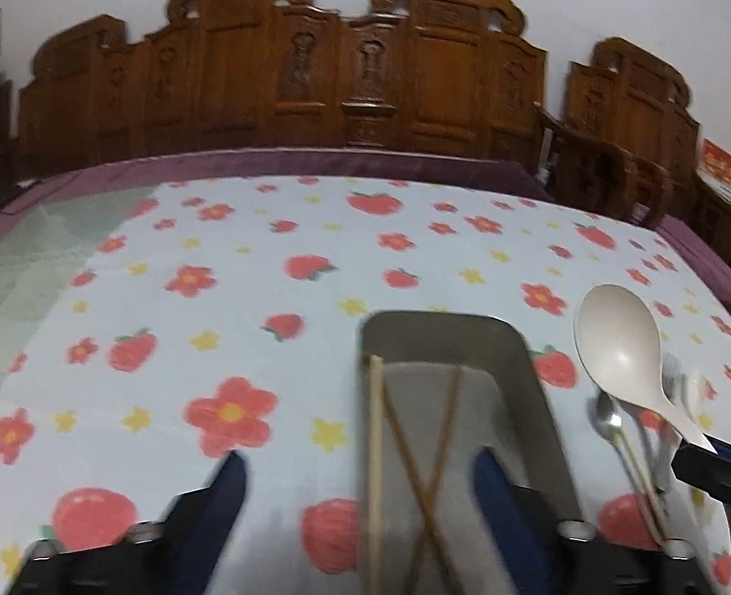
If you measured straight from the ladle at (621, 350) to the spot at (320, 409) with a ruler, what would you get?
about 0.20 m
Hey, which is nearer the camera, the ladle at (621, 350) or the grey tray at (546, 413)?
the ladle
How far off is the spot at (237, 98) from the grey tray at (546, 413)?
about 1.30 m
Tell me the distance between the spot at (67, 462) and the spot at (163, 138).
about 1.29 m
From where this photo was taken, how far away is the spot at (263, 265)?
about 0.41 m
Of the spot at (346, 312) and the spot at (320, 409), which sits deeper in the scene?
the spot at (346, 312)
Identify the one closer to the camera: the spot at (237, 98) or the spot at (67, 462).
the spot at (67, 462)
Quick one: depth of the spot at (163, 138)?
about 1.16 m
